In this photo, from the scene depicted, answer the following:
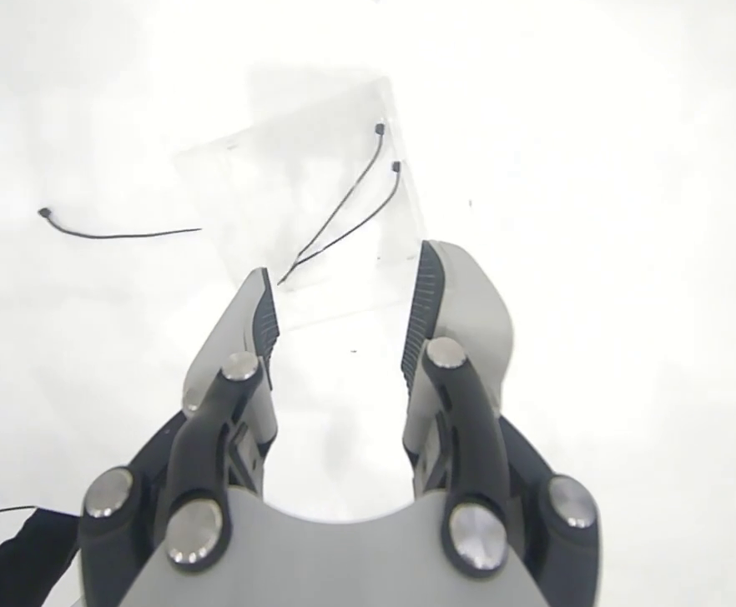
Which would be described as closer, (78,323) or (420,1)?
(420,1)

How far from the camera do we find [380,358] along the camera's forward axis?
23.9 cm

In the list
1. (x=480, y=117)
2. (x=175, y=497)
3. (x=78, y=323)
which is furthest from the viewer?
(x=78, y=323)

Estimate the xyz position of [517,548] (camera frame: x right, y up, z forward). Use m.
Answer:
(0.024, -0.040, 0.068)

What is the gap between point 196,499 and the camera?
0.062 meters

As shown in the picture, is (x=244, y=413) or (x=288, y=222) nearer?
(x=244, y=413)

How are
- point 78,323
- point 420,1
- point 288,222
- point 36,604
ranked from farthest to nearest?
point 36,604 > point 78,323 > point 288,222 > point 420,1

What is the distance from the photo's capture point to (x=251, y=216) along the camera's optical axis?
196mm

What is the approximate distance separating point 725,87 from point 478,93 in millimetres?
104

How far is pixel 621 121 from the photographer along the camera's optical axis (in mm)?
173

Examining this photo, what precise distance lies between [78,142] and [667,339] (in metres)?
0.341

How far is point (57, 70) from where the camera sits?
16.0cm

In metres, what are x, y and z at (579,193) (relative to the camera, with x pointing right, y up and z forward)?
(0.104, 0.056, 0.189)

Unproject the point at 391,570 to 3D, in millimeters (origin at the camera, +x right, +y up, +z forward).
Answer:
(3, -38, 59)

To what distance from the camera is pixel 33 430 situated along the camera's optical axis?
274mm

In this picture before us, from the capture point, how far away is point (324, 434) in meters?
0.271

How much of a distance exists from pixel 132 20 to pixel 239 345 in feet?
0.557

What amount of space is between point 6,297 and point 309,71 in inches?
9.29

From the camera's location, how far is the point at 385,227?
0.198m

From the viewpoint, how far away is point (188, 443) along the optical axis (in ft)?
0.232

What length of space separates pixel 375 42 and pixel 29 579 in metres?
1.085

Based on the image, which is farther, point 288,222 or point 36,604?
point 36,604

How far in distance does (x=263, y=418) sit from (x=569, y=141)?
0.182 meters
